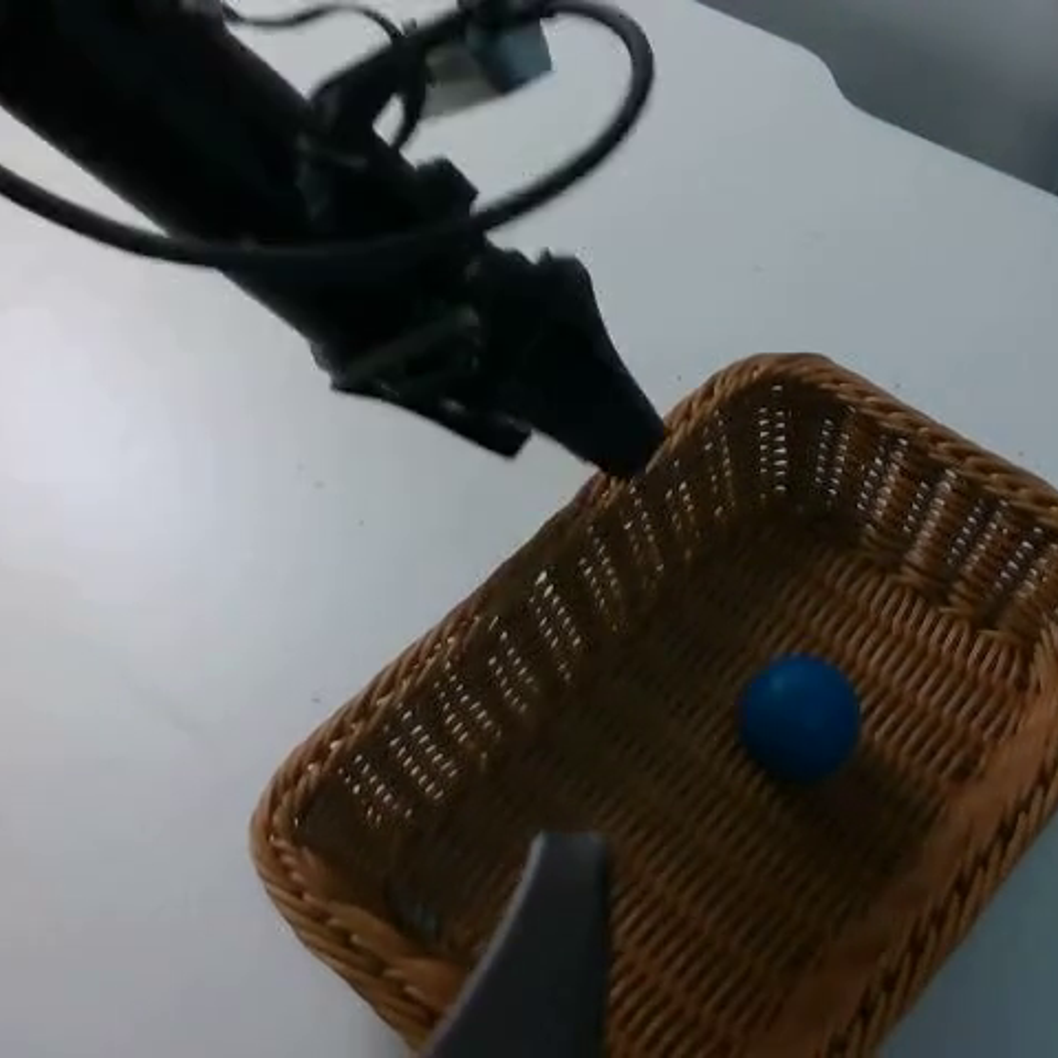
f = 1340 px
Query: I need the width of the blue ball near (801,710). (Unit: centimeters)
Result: Probably around 4.1 cm.
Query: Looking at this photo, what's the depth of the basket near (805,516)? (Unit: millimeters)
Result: 571 mm.
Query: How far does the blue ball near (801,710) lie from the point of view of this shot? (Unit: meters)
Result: 0.475 m.
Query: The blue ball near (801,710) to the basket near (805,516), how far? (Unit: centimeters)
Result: Around 12.2 cm, point to point.
